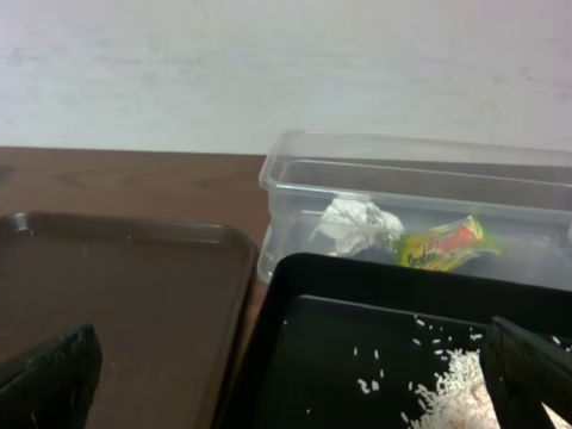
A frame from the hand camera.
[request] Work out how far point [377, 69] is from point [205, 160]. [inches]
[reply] 11.3
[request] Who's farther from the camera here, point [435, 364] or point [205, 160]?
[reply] point [205, 160]
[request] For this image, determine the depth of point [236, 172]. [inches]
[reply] 22.4
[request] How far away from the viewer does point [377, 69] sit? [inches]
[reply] 21.6
